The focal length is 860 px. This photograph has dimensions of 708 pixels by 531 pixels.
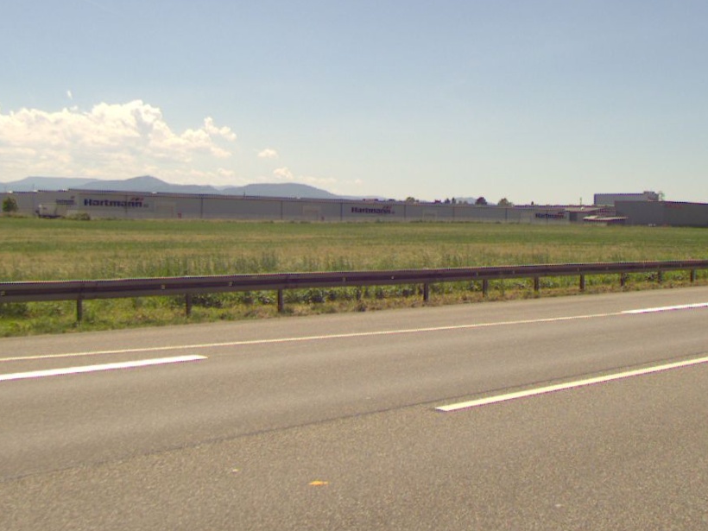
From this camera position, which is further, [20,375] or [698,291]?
[698,291]

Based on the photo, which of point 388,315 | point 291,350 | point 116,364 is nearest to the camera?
point 116,364

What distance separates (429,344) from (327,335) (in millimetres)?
1593

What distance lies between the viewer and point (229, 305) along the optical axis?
17247 mm

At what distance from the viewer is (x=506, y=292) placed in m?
19.9

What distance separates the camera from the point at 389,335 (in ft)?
39.2

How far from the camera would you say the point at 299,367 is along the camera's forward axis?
30.1 ft

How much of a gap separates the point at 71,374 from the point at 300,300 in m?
9.87

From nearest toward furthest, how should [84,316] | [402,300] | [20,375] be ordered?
[20,375], [84,316], [402,300]

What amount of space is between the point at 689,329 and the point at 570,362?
4.34m

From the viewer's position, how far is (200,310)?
575 inches

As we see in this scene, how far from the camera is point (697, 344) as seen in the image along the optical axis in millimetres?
11230

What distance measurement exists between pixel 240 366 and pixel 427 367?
2012 mm

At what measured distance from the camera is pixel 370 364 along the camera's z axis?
9393mm

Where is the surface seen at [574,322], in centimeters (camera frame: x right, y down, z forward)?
(358, 88, 1402)

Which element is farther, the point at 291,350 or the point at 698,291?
the point at 698,291

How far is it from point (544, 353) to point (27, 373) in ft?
19.3

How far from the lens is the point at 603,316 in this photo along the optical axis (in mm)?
14851

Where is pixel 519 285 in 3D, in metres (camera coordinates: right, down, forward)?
(4.11, 0.48, 21.48)

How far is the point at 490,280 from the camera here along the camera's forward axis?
2286 centimetres

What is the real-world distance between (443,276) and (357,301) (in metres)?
3.03

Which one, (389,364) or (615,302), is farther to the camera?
(615,302)

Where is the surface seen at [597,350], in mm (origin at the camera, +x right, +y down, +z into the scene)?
(2955, 998, 10509)
